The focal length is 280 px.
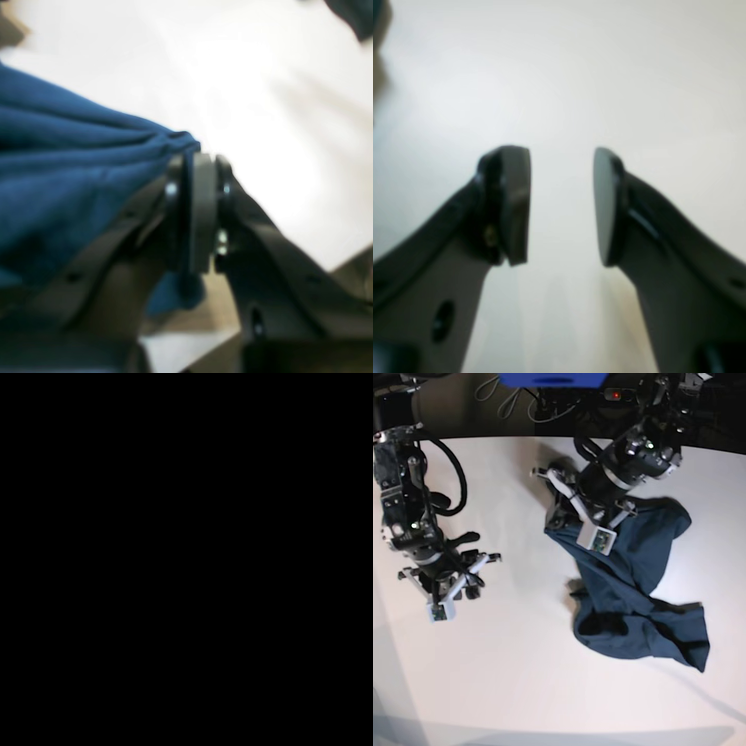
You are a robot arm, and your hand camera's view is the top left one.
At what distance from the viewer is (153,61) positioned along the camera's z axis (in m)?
0.221

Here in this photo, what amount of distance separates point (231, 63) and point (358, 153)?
0.149 metres

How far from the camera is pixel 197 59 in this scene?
235 mm

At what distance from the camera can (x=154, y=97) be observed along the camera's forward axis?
8.44 inches

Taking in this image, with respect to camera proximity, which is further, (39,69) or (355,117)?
(355,117)

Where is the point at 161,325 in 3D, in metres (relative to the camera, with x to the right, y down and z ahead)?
(-0.016, 0.090, 0.182)

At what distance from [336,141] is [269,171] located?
0.276 feet

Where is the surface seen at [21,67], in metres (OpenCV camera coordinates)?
(-0.110, -0.079, 0.189)

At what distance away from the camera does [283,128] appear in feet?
0.809

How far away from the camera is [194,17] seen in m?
0.244

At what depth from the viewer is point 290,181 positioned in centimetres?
23.7

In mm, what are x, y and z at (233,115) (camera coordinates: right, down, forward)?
(40, -59, 233)

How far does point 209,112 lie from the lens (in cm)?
22.7

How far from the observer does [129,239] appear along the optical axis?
75mm

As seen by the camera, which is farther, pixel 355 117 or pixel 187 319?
pixel 355 117

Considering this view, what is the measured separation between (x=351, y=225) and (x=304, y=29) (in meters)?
0.200

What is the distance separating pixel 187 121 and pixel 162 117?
2.0 cm

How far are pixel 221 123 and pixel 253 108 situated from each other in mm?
35

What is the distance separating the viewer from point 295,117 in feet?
0.831

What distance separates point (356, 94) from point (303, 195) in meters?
0.135
